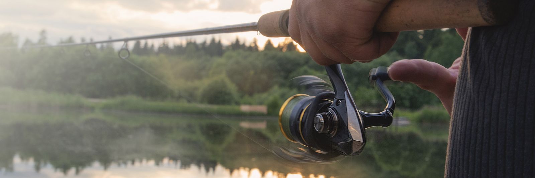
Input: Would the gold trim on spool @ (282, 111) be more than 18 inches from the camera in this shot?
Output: yes
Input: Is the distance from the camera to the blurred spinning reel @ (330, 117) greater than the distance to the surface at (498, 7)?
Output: yes
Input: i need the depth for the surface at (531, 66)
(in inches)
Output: 16.5
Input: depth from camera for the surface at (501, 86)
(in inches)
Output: 17.1
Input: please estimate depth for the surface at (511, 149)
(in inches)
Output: 17.0
